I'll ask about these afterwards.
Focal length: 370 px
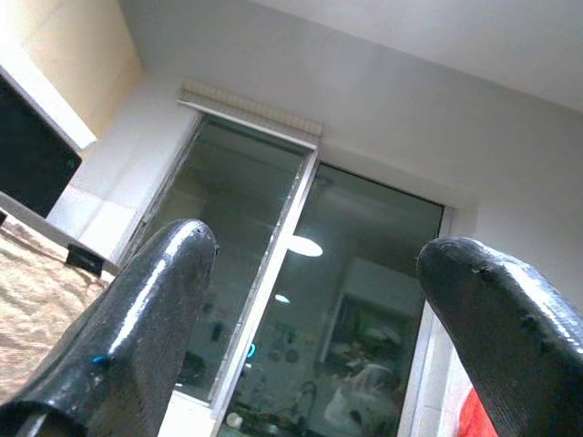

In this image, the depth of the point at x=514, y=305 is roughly three inches.
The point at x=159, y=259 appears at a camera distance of three inches.
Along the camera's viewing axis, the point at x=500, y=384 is three inches out.
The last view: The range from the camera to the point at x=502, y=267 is three inches.
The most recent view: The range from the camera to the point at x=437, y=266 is four inches.
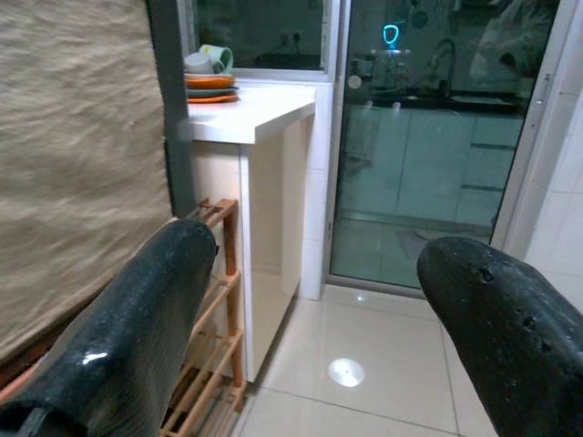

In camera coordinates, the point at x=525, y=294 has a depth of three inches.
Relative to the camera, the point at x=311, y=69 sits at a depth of forty-two inches.
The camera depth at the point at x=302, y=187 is forty-three inches.
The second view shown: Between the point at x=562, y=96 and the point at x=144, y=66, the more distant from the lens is the point at x=562, y=96.
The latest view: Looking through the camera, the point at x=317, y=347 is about forty-four inches away.
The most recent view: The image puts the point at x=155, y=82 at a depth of twenty inches.
